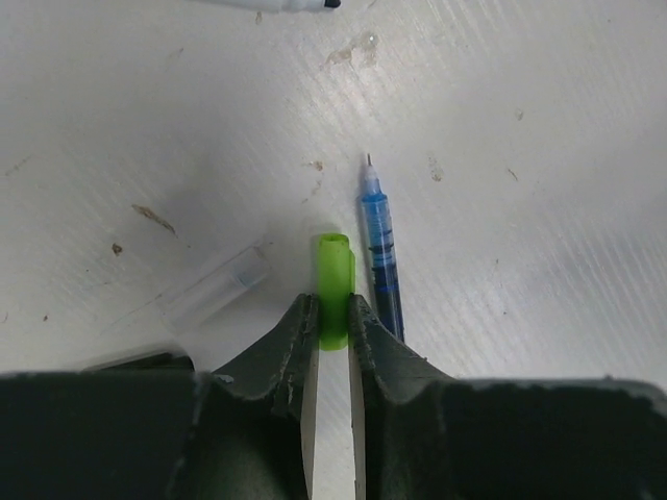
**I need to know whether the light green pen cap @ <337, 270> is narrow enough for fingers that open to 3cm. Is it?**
Yes

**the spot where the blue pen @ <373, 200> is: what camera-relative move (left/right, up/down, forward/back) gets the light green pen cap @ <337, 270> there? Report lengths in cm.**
1.2cm to the right / 2.4cm up / 0.3cm back

